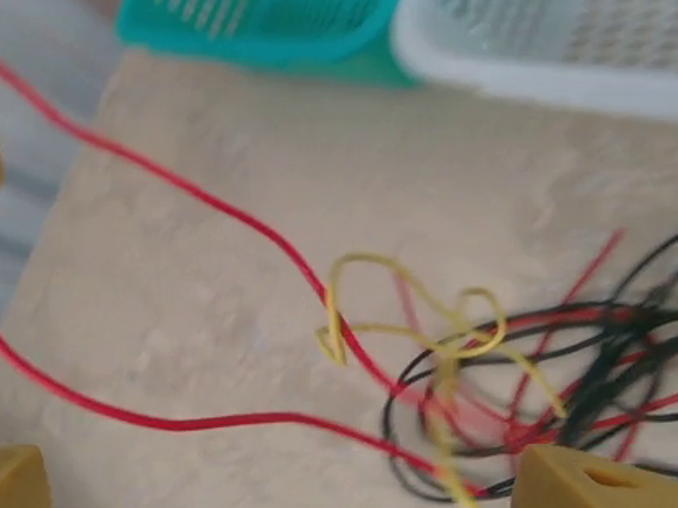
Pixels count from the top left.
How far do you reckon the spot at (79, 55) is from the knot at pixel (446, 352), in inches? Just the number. 22.0
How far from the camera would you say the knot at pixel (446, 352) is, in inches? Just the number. 14.6
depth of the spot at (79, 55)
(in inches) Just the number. 27.7
